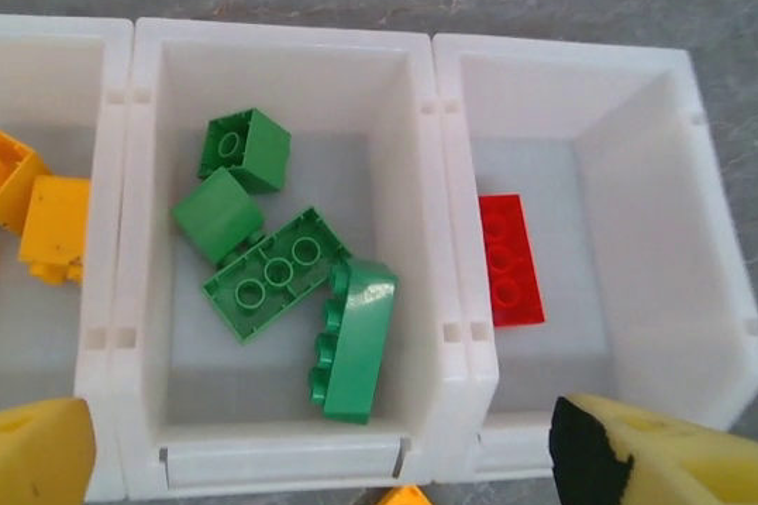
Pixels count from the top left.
Input: Would a finger opening of 20 mm be too small for the green plastic brick located at (290, 263)? Write 1 for yes and 0 for no.
Output: 1
Input: To reach the green plastic brick located at (290, 263), which way would the red plastic brick located at (516, 298) need to slide across the image, right or left?
Output: left
